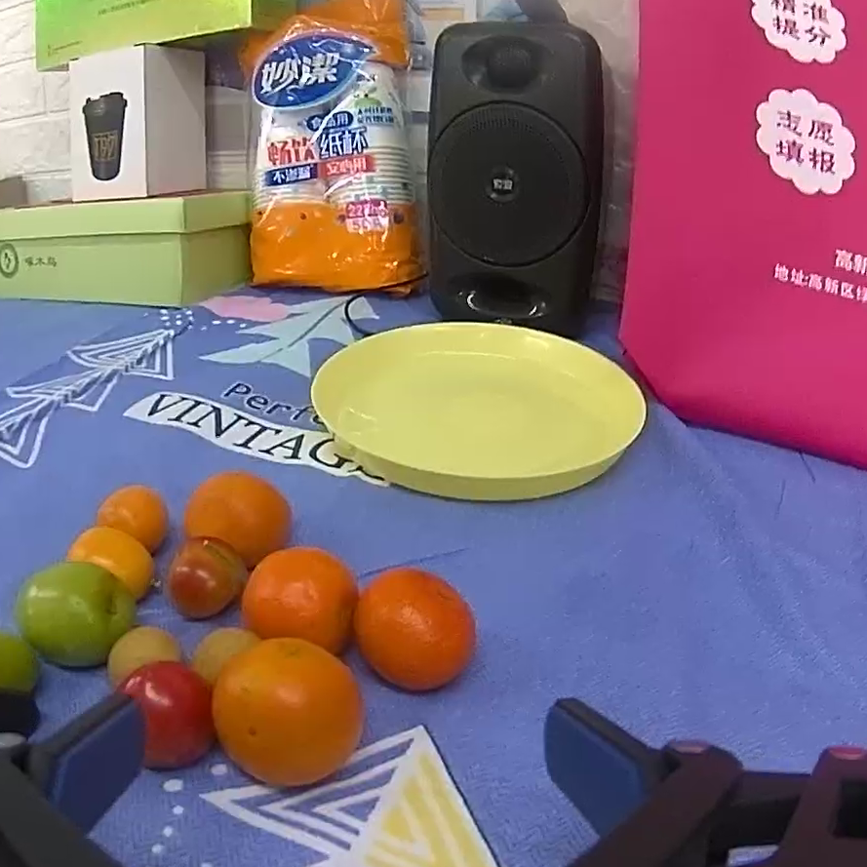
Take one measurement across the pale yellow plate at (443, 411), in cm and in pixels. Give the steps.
Real span: about 18.0 cm
Opposite edges: (316, 411), (645, 411)
Apparent span = 645 - 316 = 329 px
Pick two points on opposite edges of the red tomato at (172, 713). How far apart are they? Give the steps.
Real span: about 3.2 cm
Opposite edges: (156, 661), (189, 764)
Apparent span = sqrt((189 - 156)^2 + (764 - 661)^2) = 108 px
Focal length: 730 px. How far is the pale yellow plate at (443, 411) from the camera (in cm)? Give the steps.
Distance = focal length * real span / apparent span = 730 * 18.0 / 329 = 39.9 cm
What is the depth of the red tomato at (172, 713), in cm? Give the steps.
Distance = focal length * real span / apparent span = 730 * 3.2 / 108 = 21.6 cm
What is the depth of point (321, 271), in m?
0.577
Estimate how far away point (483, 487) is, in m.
0.326
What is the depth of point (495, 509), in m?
0.330
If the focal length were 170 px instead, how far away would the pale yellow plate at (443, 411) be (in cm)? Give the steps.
Distance = focal length * real span / apparent span = 170 * 18.0 / 329 = 9.3 cm
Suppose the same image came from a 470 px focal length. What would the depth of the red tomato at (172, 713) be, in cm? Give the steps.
Distance = focal length * real span / apparent span = 470 * 3.2 / 108 = 13.9 cm
